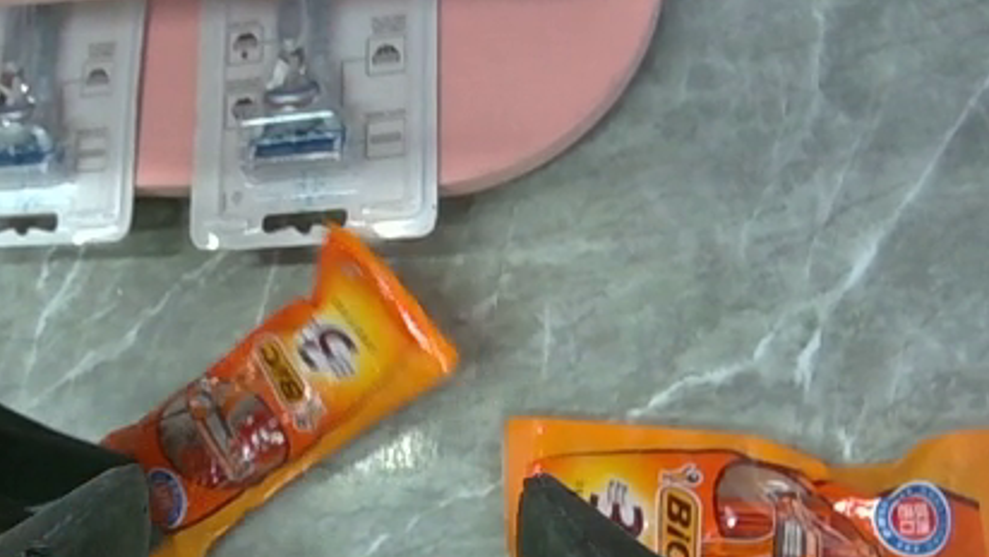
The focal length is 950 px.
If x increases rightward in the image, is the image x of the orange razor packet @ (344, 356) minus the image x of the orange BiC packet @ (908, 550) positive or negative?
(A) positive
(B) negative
B
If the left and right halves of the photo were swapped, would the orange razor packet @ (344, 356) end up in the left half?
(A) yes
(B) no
B
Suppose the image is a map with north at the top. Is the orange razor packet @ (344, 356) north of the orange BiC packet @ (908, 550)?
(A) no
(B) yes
B
